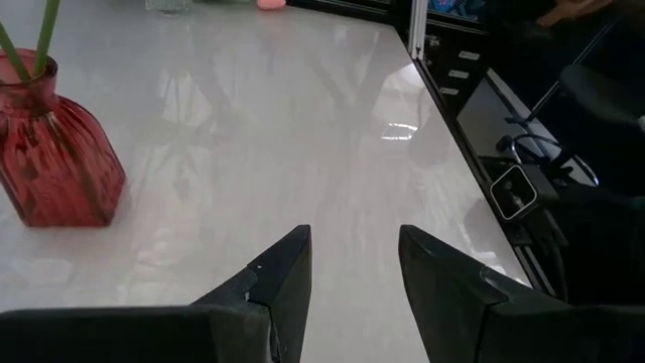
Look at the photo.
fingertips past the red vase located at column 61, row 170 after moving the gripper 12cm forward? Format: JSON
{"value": true}

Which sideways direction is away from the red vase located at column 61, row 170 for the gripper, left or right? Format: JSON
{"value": "right"}

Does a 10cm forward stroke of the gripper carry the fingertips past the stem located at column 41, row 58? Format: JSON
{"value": true}

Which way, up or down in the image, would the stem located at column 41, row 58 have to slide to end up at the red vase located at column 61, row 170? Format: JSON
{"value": "down"}

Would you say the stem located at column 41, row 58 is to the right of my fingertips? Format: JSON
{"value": false}

